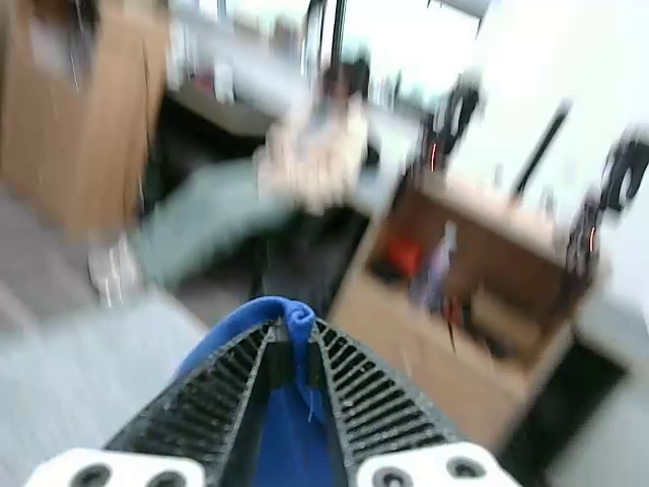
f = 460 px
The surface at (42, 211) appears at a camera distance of 206.7 centimeters.
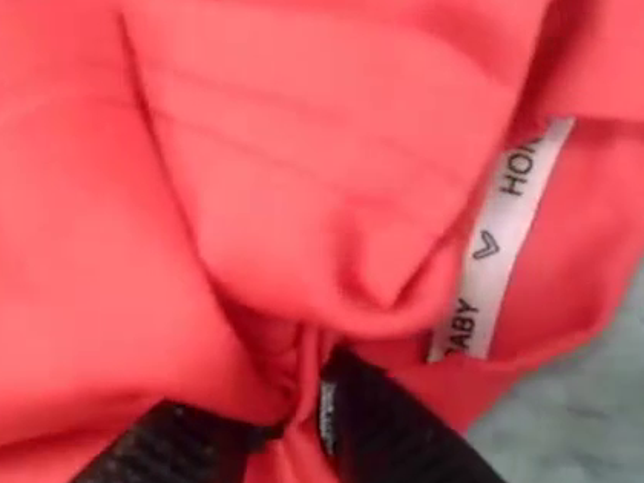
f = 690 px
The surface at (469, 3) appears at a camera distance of 10.2 centimeters.
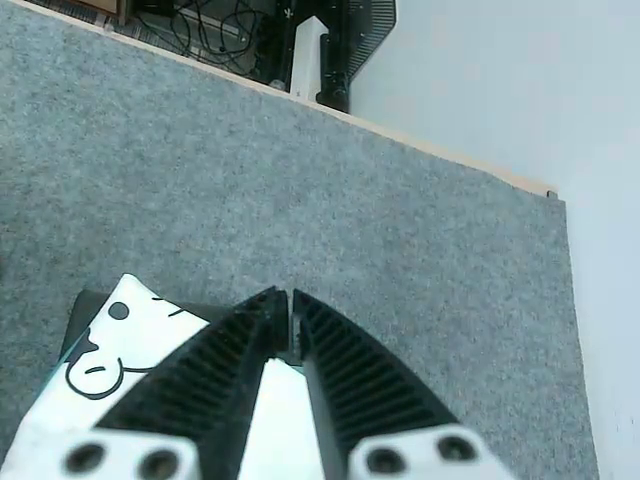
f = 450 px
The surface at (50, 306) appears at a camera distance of 28.8 centimeters.
